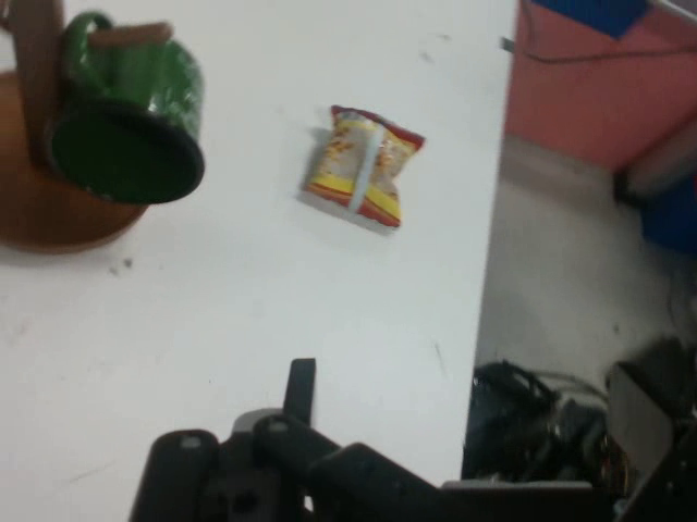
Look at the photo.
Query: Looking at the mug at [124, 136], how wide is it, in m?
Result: 0.072 m or so.
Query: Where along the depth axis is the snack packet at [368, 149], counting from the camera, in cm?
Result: 52.8 cm.
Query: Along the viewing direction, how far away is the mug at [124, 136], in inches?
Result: Somewhere near 16.6 in.
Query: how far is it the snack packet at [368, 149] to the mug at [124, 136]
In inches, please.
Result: About 7.5 in apart.
